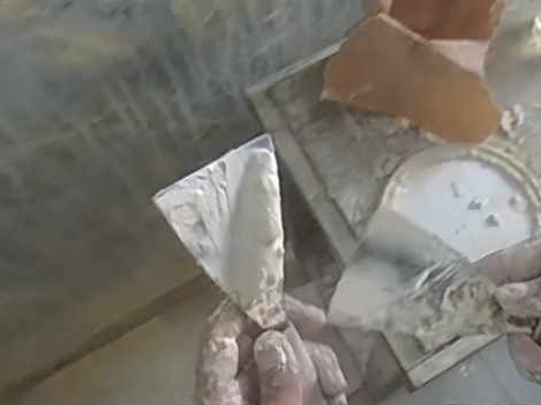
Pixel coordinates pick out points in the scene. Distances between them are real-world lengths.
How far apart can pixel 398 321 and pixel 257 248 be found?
0.260 ft

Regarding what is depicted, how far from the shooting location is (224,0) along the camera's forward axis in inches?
28.97

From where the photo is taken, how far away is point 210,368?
32.3 centimetres

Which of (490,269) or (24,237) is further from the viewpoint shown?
(24,237)

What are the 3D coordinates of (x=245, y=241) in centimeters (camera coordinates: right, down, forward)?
(-1.1, 1.9, 32.1)

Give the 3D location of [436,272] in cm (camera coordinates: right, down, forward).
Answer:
(8.7, 3.7, 32.8)

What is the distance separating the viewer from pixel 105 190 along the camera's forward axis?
97.8 centimetres

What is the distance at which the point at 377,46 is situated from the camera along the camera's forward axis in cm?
62.2

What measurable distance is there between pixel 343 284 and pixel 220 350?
69 mm

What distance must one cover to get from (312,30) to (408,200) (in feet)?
1.04

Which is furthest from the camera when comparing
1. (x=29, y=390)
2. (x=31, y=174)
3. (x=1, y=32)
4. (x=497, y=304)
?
(x=29, y=390)

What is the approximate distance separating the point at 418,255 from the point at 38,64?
50.5 cm

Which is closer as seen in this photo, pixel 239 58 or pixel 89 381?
pixel 239 58

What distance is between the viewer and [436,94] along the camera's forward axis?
0.65 metres

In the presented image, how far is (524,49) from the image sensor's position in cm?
72.8

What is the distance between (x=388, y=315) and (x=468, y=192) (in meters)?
0.39

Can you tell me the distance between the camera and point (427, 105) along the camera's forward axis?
26.57 inches

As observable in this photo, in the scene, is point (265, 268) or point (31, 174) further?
point (31, 174)

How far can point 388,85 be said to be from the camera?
2.210 feet

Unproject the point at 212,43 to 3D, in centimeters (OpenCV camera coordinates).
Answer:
(-6.6, -19.2, 79.7)

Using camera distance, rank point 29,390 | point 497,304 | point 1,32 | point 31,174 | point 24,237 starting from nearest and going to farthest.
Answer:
point 497,304
point 1,32
point 31,174
point 24,237
point 29,390

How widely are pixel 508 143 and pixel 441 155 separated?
0.259ft

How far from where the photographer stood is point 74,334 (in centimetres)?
132.4
